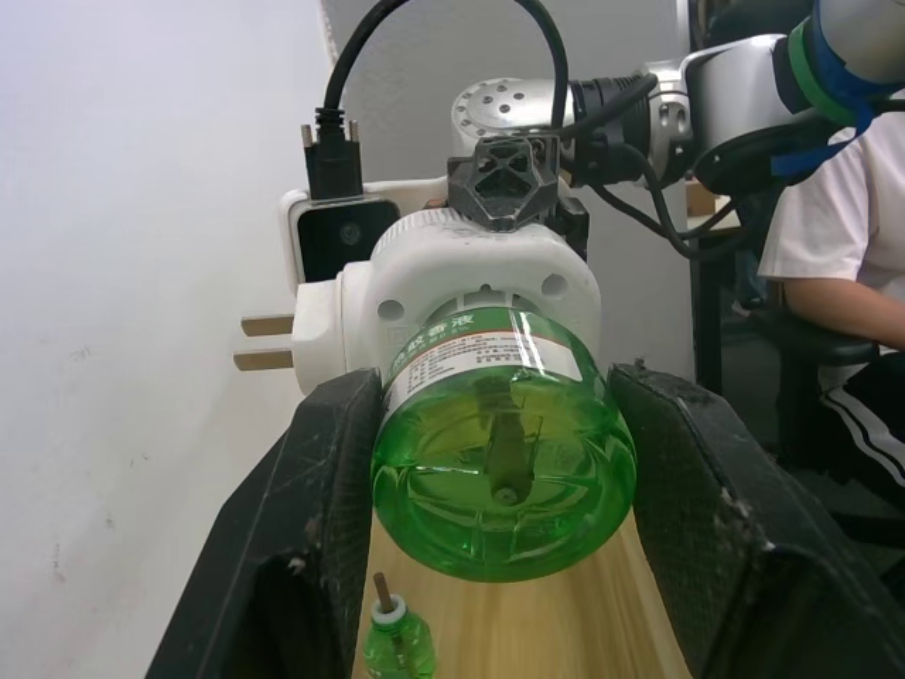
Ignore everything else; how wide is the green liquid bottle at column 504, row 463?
3.8 cm
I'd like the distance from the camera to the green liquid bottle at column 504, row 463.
8.4 cm
